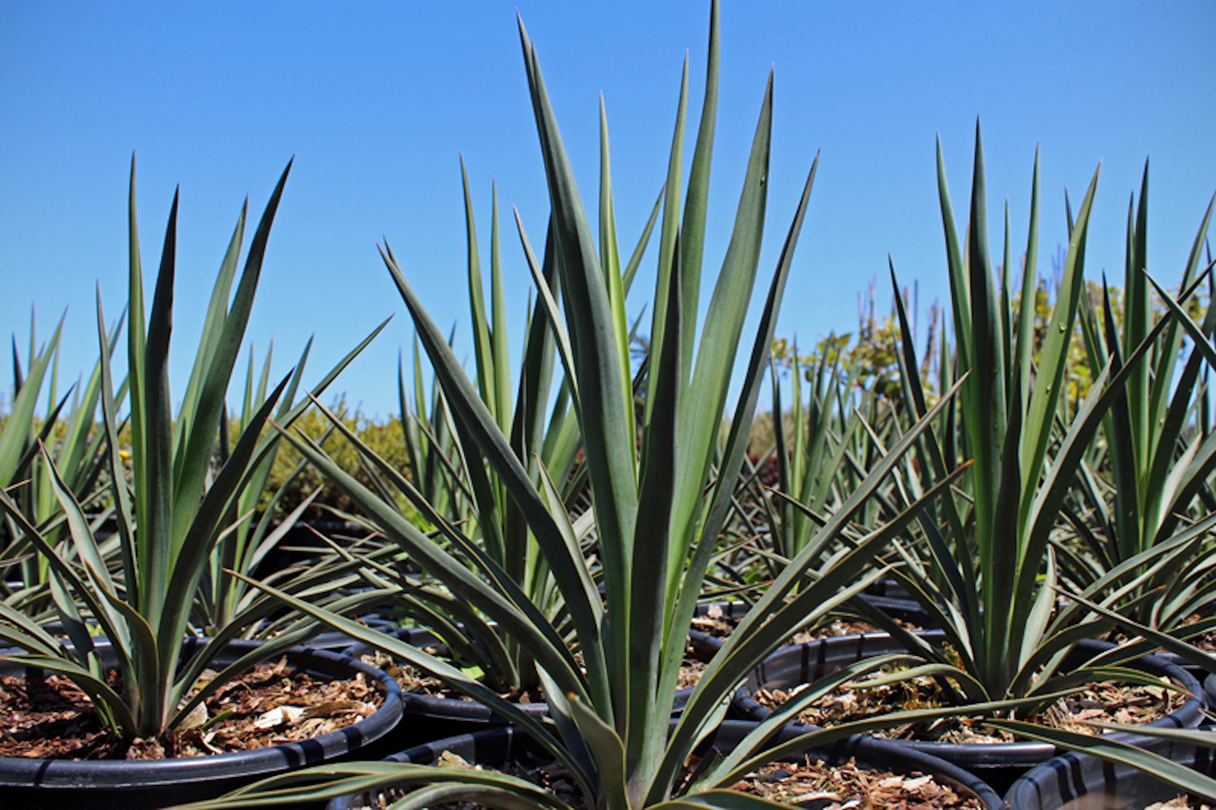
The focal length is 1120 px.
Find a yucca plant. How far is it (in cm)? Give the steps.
Location: (1013, 472)
Endpoints: (979, 137), (1008, 696)
Size in the image = sqrt((1008 - 979)**2 + (696 - 137)**2) = 560 px
Physical size ~ 48.2 cm
Distance = focal length * physical size / size in the image = 1120 * 48.2 / 560 = 96.4 cm
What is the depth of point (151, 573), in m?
0.92
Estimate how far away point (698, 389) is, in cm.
76.9
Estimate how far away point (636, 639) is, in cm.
72.6
